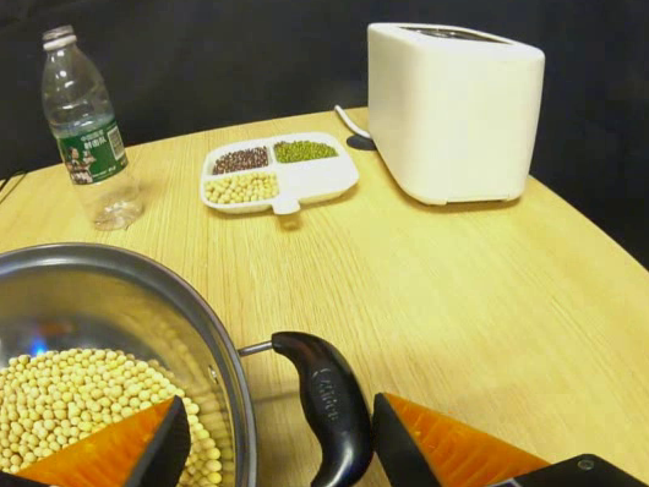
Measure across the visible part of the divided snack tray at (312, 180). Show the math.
Real size ≈ 16.1 cm
Opposite edges: (200, 186), (354, 164)
Size in pixels = sqrt((354 - 200)^2 + (186 - 164)^2) = 156 px
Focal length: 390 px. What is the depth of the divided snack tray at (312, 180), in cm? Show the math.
Distance from the camera = focal length * real size / size in pixels = 390 * 16.1 / 156 = 40.3 cm
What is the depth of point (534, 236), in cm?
27.6
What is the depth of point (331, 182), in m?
0.367
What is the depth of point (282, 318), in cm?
25.2
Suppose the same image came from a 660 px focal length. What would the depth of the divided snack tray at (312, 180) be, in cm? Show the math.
Distance from the camera = focal length * real size / size in pixels = 660 * 16.1 / 156 = 68.1 cm
